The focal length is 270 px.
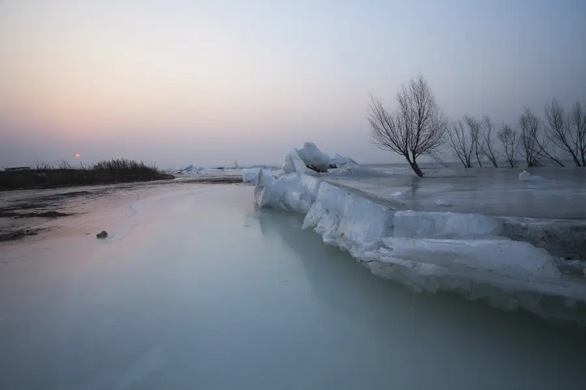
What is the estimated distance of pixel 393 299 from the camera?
79.0 inches

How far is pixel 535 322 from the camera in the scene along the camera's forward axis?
5.39ft

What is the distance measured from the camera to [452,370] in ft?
4.35

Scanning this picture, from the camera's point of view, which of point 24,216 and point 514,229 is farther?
point 24,216

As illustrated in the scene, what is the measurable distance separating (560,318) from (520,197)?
7.51 feet

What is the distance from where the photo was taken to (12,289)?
7.39ft

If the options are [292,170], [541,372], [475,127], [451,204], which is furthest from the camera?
[475,127]

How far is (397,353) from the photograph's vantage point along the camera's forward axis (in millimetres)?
1439

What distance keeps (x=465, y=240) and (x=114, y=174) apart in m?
19.6

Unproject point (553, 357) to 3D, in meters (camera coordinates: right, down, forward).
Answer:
(1.33, 0.83, 1.36)

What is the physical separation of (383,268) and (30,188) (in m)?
15.6

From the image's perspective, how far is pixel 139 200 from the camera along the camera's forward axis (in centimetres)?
777

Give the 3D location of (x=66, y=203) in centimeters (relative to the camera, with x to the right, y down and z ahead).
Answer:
(-613, 24, 722)

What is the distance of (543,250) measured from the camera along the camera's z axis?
1.48m

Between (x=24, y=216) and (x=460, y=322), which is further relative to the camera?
(x=24, y=216)

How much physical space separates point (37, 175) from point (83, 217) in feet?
39.4

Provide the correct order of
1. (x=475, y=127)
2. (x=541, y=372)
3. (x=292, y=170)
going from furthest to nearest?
(x=475, y=127) > (x=292, y=170) > (x=541, y=372)

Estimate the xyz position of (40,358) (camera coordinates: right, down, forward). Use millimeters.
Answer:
(-1363, 884, 1438)

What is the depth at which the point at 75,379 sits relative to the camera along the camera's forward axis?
1.29m

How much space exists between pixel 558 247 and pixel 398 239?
39.9 inches

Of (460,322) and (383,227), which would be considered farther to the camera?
(383,227)

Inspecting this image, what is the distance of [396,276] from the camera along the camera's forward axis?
2.14 meters

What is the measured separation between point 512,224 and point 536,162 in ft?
64.1
